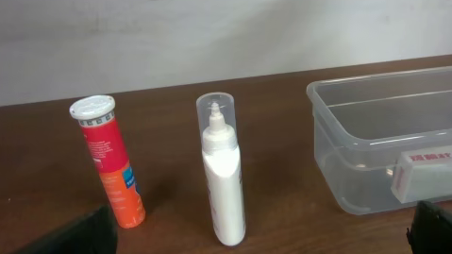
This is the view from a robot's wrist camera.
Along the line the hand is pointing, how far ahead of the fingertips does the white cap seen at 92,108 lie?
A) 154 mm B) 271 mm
A) 154 mm

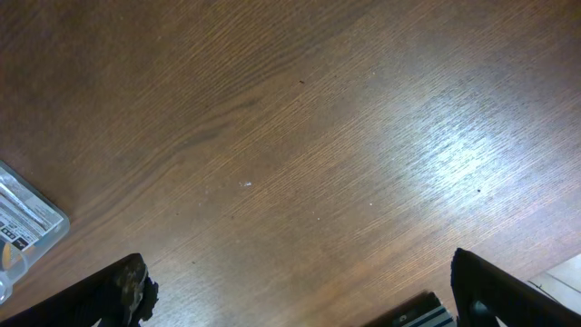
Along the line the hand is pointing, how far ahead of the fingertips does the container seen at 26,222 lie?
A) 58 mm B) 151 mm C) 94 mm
B) 151 mm

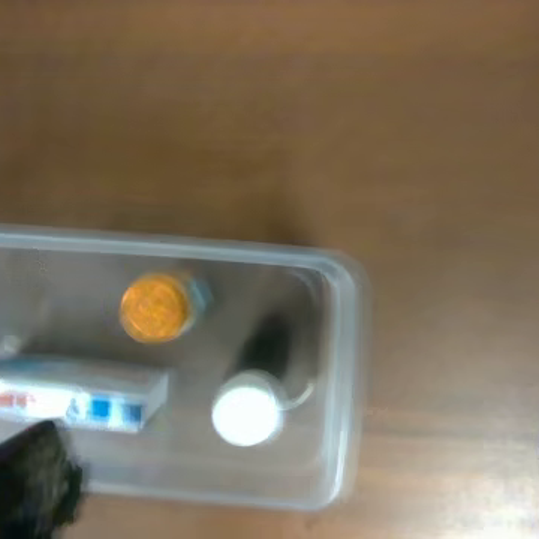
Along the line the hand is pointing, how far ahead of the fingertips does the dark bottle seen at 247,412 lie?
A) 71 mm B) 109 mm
B) 109 mm

